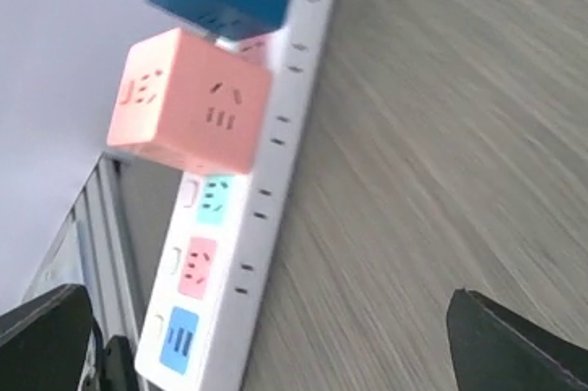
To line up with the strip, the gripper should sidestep left.
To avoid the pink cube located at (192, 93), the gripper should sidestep right.
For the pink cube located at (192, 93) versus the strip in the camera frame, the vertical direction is up.
